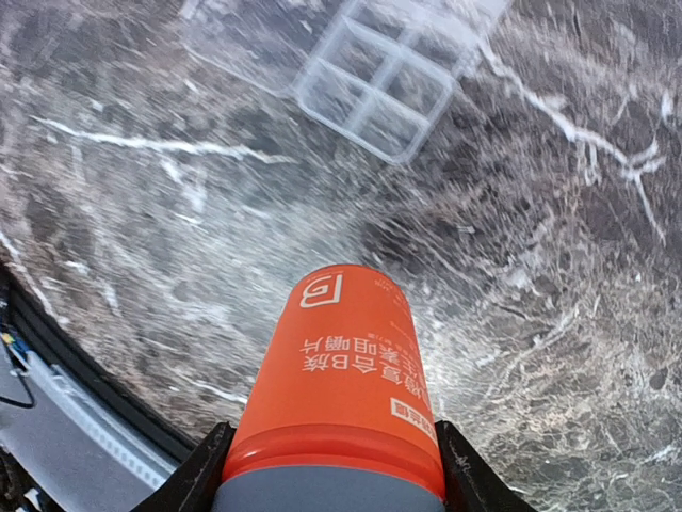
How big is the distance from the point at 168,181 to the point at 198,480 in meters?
0.200

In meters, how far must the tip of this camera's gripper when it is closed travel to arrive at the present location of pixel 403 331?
0.040

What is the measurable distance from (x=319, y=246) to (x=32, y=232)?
300 mm

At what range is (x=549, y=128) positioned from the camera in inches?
6.16

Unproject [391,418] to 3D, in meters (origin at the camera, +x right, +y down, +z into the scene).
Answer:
(0.013, 0.034, 0.070)

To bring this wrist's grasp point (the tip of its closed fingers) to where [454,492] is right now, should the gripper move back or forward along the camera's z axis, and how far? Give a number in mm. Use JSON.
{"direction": "back", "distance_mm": 28}

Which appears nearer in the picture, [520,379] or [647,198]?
[647,198]

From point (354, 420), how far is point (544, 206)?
0.512 feet

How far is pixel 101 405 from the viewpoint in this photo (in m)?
0.302

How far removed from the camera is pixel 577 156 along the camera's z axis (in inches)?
6.12

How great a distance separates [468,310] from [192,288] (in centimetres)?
17.4

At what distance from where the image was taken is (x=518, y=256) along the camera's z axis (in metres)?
0.176

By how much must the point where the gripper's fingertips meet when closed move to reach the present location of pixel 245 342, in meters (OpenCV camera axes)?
(-0.056, 0.004, 0.138)

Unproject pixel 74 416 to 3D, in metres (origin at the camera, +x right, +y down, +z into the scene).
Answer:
(-0.298, 0.185, 0.323)

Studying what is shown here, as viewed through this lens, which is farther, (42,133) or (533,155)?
(42,133)

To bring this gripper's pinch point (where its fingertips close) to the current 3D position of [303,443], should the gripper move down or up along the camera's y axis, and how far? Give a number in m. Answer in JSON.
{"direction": "up", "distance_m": 0.017}

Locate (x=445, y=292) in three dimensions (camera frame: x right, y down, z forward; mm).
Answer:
(62, 19, 190)

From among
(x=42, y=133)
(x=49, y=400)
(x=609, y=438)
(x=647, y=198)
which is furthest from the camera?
(x=49, y=400)

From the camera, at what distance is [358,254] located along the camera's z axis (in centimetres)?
19.8

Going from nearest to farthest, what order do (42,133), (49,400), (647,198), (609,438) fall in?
(647,198)
(609,438)
(42,133)
(49,400)

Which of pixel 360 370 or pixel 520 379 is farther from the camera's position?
pixel 520 379

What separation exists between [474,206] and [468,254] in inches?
1.00

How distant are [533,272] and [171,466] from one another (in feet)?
1.134

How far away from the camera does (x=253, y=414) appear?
77 mm

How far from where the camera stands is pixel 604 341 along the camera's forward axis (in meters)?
0.170

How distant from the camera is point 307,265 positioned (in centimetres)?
20.8

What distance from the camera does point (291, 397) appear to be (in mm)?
74
